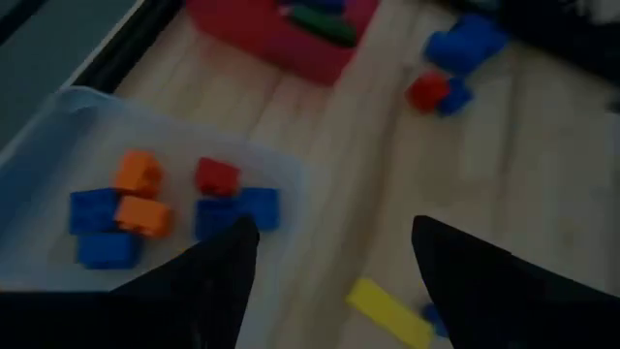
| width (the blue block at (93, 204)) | 3.1 centimeters |
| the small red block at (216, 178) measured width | 3.3 centimeters |
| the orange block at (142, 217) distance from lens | 22.5 centimeters |
